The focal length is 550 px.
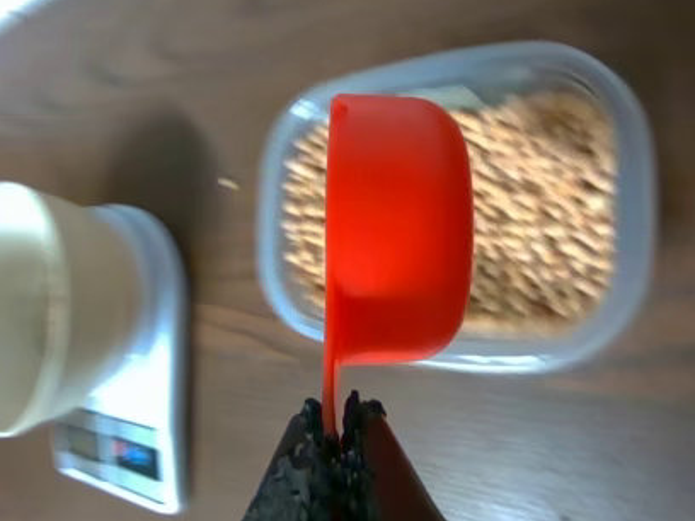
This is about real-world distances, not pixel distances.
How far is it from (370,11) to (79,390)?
0.966 feet

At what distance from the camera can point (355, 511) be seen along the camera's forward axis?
0.07 m

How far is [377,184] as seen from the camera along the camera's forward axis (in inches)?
3.79

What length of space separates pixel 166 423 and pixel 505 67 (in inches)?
12.25

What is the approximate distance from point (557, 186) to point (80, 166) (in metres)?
0.44

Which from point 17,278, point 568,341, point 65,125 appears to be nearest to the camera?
point 568,341

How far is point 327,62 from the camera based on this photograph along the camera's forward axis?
1.112 ft

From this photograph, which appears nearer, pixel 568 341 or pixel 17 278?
pixel 568 341

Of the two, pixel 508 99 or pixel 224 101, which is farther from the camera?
pixel 224 101

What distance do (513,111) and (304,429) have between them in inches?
6.71

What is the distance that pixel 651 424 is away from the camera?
234 mm

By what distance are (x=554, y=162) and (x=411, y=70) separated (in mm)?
67

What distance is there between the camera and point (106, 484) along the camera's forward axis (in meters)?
0.42

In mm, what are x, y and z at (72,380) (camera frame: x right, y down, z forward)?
(-168, 73, 330)

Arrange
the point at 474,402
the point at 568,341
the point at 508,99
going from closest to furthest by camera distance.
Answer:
the point at 568,341 < the point at 508,99 < the point at 474,402

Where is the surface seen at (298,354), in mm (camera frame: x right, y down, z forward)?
(-30, 58, 340)

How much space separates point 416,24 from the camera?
0.30 m

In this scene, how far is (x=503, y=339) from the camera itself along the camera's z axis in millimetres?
211

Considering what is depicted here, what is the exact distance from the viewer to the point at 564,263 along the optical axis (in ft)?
0.67

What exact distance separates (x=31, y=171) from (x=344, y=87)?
44.8cm

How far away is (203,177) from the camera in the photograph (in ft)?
1.31

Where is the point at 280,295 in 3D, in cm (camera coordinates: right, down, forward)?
(-3.2, 1.6, 25.8)

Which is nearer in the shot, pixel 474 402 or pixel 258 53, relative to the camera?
pixel 474 402
